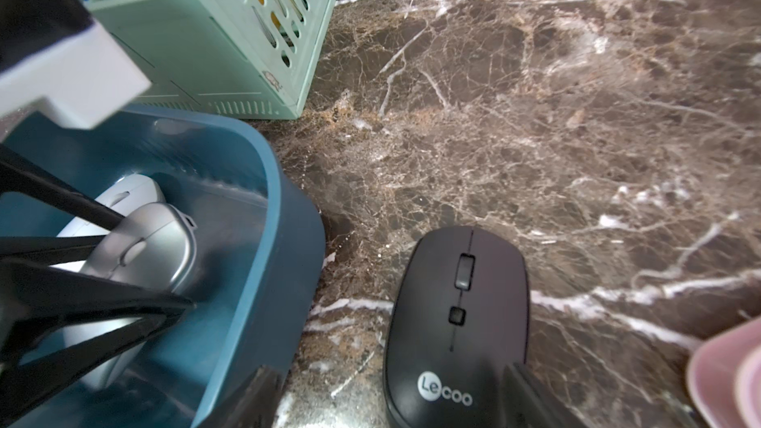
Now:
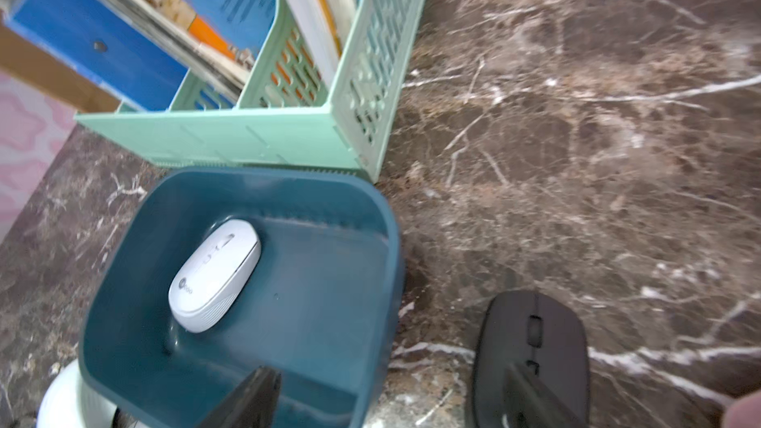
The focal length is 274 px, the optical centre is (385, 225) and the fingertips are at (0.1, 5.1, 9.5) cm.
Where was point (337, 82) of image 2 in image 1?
out of view
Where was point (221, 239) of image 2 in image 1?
[112, 197]
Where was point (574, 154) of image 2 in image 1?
[527, 67]
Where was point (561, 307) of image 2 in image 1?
[503, 243]
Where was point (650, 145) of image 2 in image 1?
[616, 49]
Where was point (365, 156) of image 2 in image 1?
[275, 77]
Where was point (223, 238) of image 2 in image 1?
[114, 195]
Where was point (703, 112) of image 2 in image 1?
[678, 6]
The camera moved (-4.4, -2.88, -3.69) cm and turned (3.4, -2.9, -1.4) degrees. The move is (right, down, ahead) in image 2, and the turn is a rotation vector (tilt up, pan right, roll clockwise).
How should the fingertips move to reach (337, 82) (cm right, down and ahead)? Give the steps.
Match in image 1: out of view, so can't triangulate
Depth ≈ 17.8 cm
Right of the camera ≈ -3.1 cm
Down from the camera ≈ -8.6 cm
From the fingertips = (right, down, depth) − fingertips = (-3.1, -8.6, 17.8) − (0.1, 5.1, 9.5) = (-3.2, -13.7, 8.3) cm
Would closing now pinch that exact spot? no
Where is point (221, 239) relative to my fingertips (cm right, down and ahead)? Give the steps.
Match in image 1: (112, 197)
Lens distortion: small
With the camera's turn undone = (112, 197) rotated by (-3.4, 2.9, 1.4) degrees = (140, 208)
Shift in x = 140 − 221 = -81 px
Pixels from centre = 140 − 385 = -245 px
Depth = (focal length × move right − pixels from centre × move ahead) / shift = (274 × (-4.4) − (-245) × (-3.69)) / (-81) = (-1205.6 − 904.05) / (-81) = -2109.65 / (-81) = 26.0 cm
Right of the camera = (x − centre x) × depth / focal length = (221 − 385) × 26.0 / 274 = -15.6 cm
Down from the camera = (y − centre y) × depth / focal length = (239 − 225) × 26.0 / 274 = 1.3 cm
From the fingertips = (right, down, depth) − fingertips = (-15.6, 1.3, 26.0) − (0.1, 5.1, 9.5) = (-15.7, -3.8, 16.5) cm
Would closing now pinch that exact spot? no
